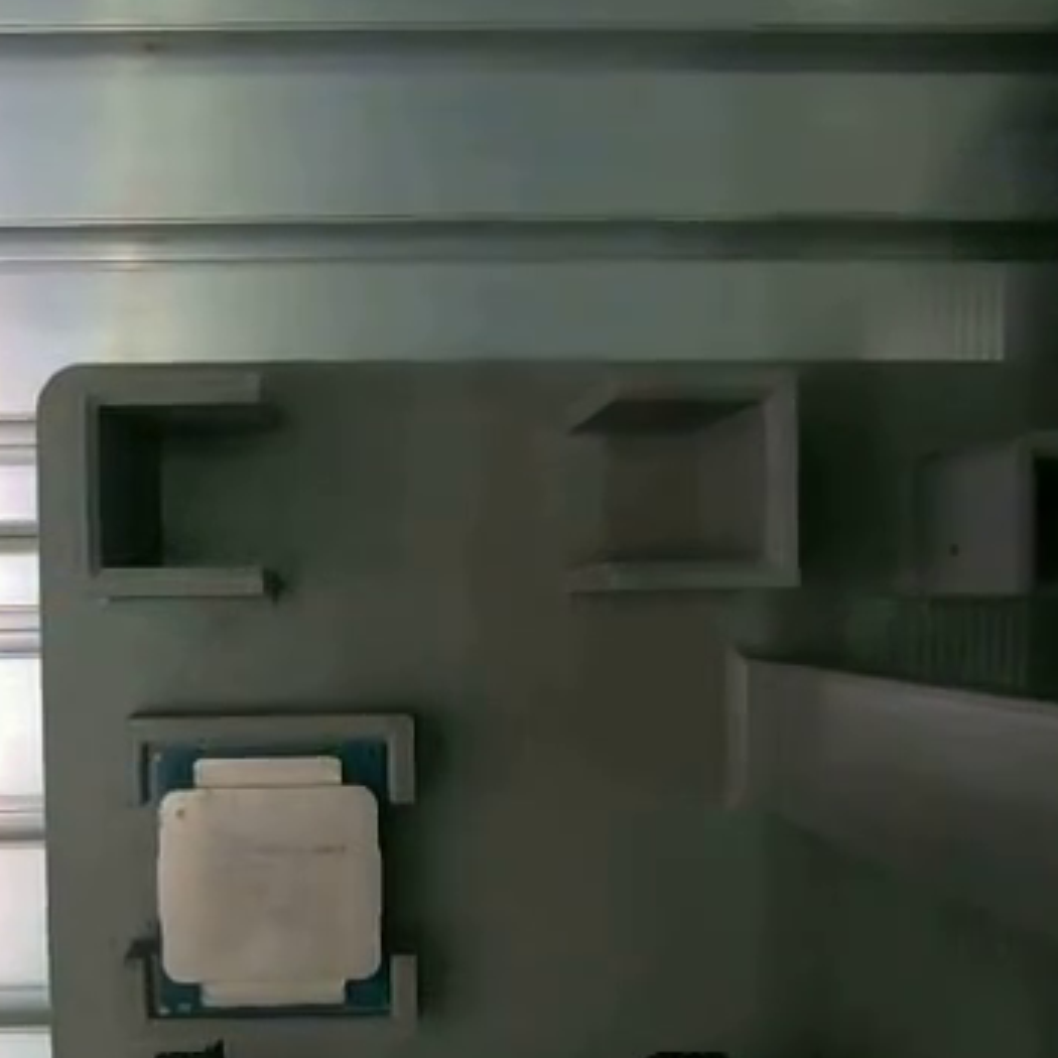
Could a parallel gripper set to 3 inches close around the small square silvery-topped cpu? Answer: Yep.
